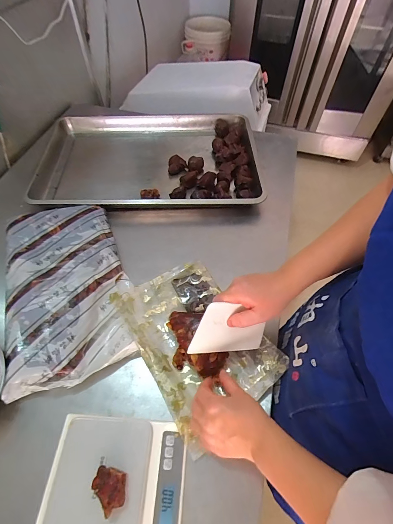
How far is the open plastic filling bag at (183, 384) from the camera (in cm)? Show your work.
Endpoints: (118, 290), (202, 456)
Physical size ≈ 33.9 cm
Size in the image = √((202 - 118)² + (456 - 290)²) = 186 px
Focal length ≈ 280 px
Depth = focal length · physical size / size in the image = 280 · 33.9 / 186 = 51.0 cm
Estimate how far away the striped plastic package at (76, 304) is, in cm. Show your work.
Endpoints: (69, 206), (69, 387)
Physical size ≈ 36.0 cm
Size in the image = 387 - 206 = 181 px
Depth = focal length · physical size / size in the image = 280 · 36.0 / 181 = 55.7 cm
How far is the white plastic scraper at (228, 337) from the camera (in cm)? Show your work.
Endpoints: (196, 329), (265, 324)
Physical size ≈ 11.0 cm
Size in the image = √((265 - 196)² + (329 - 324)²) = 69 px
Depth = focal length · physical size / size in the image = 280 · 11.0 / 69 = 44.6 cm
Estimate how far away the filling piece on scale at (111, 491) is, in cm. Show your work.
Endpoints: (110, 467), (107, 519)
Physical size ≈ 6.7 cm
Size in the image = √((110 - 107)² + (519 - 467)²) = 52 px
Depth = focal length · physical size / size in the image = 280 · 6.7 / 52 = 36.1 cm
